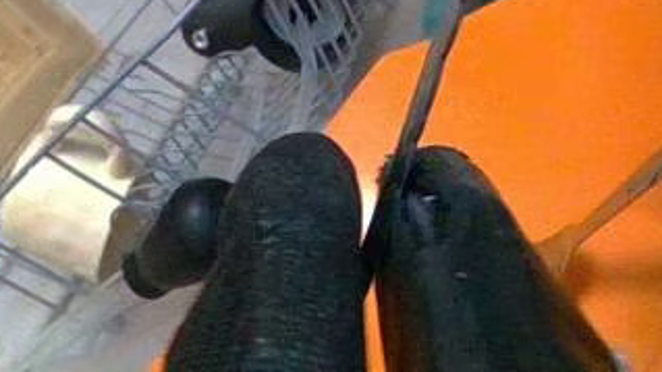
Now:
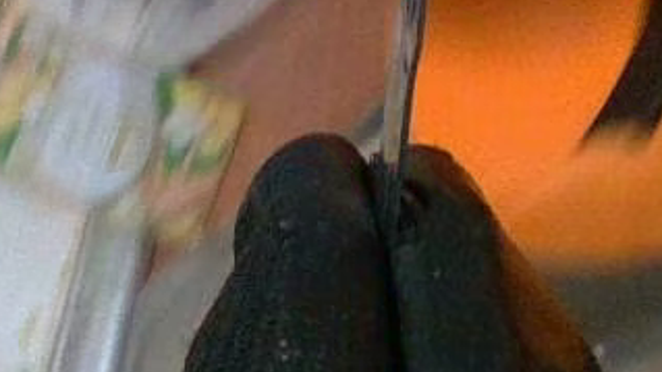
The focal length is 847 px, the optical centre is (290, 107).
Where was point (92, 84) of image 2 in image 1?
out of view
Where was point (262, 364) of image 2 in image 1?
on the gripper
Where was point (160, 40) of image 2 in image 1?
[57, 353]
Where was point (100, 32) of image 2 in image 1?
[8, 318]
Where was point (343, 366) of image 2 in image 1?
on the gripper
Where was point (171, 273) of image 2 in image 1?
out of view
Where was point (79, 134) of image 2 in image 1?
out of view
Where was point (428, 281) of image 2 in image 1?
on the gripper
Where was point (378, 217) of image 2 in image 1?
on the gripper
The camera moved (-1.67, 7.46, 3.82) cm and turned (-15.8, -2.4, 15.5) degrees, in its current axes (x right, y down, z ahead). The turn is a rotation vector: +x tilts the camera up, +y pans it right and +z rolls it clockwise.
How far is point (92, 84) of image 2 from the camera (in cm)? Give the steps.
Same point in image 1: out of view, so can't triangulate
Depth ≈ 38.1 cm
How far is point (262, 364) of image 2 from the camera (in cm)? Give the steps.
Same point in image 1: it moves with the camera, so can't triangulate
Depth ≈ 6.1 cm
